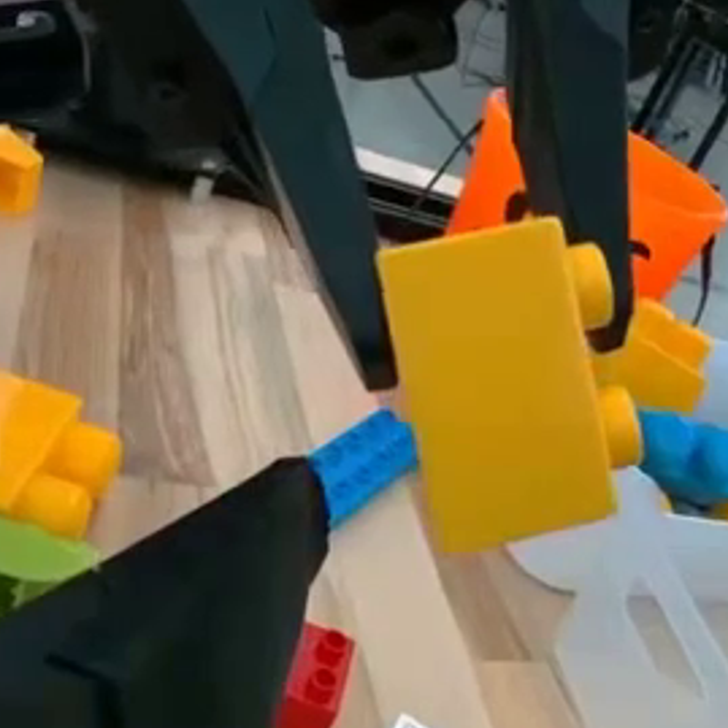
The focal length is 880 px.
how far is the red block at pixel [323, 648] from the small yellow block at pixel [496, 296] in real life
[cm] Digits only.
23.1

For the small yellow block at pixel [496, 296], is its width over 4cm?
Nope.

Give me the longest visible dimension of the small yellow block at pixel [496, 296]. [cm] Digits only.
3.2

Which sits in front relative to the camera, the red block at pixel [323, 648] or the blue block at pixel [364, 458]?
red block

